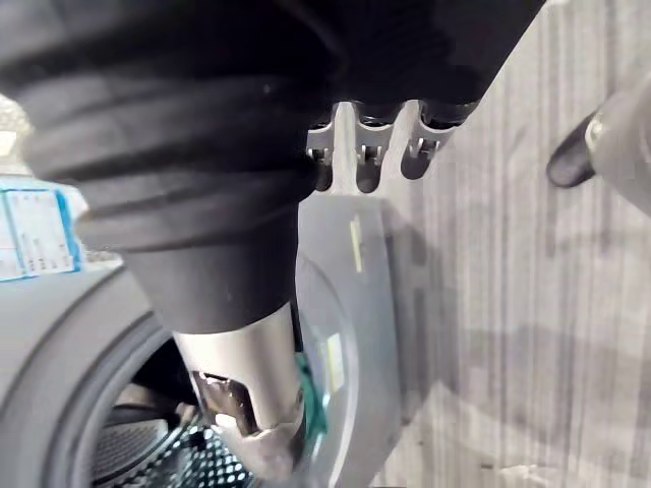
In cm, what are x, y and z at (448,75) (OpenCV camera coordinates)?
(3.5, -4.8, 8.2)

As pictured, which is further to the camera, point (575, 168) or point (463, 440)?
point (463, 440)

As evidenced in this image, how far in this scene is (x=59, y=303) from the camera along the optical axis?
22.7 cm

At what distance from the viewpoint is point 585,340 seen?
50.0 cm

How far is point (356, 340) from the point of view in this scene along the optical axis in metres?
0.55

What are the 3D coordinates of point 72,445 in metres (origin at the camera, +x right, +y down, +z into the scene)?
(-0.184, 0.145, 0.229)

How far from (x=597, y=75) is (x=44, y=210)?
2.260 feet

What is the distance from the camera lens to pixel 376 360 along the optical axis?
0.61 m

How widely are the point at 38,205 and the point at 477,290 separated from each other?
2.085 ft

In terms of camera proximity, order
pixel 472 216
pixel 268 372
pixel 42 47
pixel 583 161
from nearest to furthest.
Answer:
pixel 42 47 < pixel 268 372 < pixel 583 161 < pixel 472 216

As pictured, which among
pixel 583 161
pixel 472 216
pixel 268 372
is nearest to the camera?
pixel 268 372

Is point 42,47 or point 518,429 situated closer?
point 42,47

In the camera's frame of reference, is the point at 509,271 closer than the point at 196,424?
Yes

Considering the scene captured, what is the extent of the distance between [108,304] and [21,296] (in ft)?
0.18

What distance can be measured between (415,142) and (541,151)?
1.586 feet

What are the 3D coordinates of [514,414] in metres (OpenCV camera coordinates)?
(0.378, 0.305, 0.582)

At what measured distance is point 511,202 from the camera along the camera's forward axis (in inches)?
20.94

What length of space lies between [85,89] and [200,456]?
30.48 inches

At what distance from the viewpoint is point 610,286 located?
47.2 centimetres

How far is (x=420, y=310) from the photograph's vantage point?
66.0 centimetres

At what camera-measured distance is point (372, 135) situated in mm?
148

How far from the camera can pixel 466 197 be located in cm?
57.1

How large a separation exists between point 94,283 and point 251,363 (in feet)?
0.81
